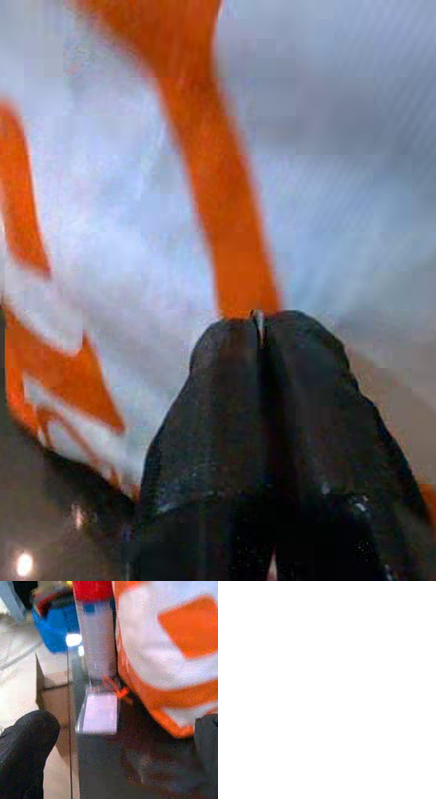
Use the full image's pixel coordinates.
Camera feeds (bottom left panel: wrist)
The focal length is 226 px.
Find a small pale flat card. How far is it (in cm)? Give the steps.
Position in the image: (100, 713)
Edges: (85, 713), (117, 713)
Size in pixels = 117 - 85 = 32 px
Actual size: about 5.4 cm
Distance from the camera = focal length * actual size / size in pixels = 226 * 5.4 / 32 = 38.1 cm
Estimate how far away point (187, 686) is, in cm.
26.2
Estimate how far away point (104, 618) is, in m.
0.327
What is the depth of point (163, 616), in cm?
21.9
